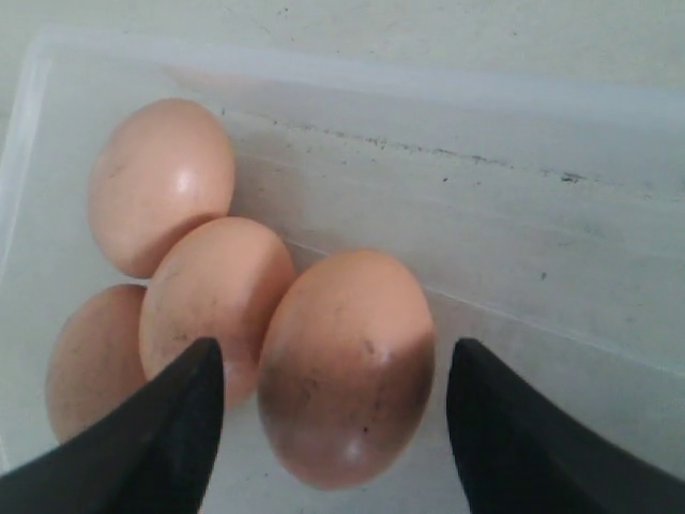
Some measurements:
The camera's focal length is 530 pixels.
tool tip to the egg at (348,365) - 9 mm.
